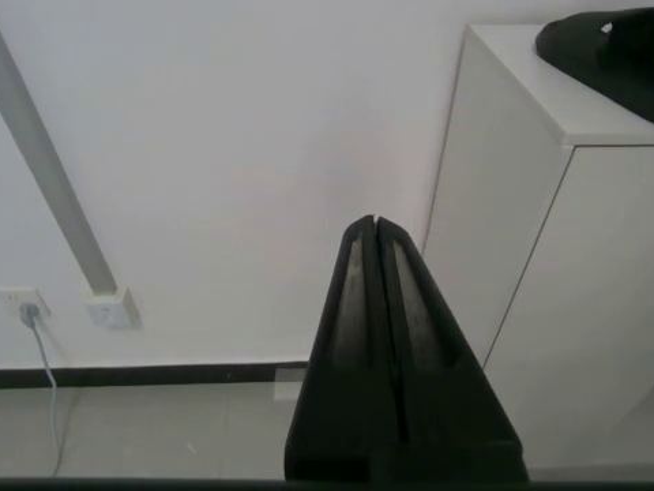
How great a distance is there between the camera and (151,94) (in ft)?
2.12

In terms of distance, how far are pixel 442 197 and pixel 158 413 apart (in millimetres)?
833

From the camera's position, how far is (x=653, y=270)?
1.536 ft

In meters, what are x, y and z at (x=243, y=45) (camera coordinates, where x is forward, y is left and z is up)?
(0.610, 0.113, 0.270)

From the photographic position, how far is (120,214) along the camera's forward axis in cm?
78.3

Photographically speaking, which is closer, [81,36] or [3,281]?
[81,36]

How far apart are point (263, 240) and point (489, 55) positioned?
489 millimetres

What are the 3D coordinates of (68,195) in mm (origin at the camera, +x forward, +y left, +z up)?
(745, 425, 82)

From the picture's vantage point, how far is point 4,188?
0.74 m

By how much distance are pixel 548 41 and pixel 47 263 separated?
2.933ft

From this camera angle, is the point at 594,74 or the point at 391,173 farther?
the point at 391,173

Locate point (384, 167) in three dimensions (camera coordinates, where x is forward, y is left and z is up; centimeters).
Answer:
(73.3, -9.4, 12.8)

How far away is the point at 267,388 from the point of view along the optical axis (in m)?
1.11

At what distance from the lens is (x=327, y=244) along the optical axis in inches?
33.01

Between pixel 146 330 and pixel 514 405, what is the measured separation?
760 mm

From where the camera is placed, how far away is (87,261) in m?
0.83

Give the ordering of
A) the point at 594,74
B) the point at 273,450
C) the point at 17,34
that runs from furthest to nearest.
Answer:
the point at 273,450, the point at 17,34, the point at 594,74

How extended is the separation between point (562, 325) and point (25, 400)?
1.19 m

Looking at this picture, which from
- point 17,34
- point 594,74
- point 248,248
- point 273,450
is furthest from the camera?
point 273,450

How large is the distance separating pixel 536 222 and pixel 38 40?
65.7 centimetres

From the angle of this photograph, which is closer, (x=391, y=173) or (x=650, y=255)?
(x=650, y=255)

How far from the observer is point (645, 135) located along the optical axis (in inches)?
14.06

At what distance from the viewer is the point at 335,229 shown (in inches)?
31.94
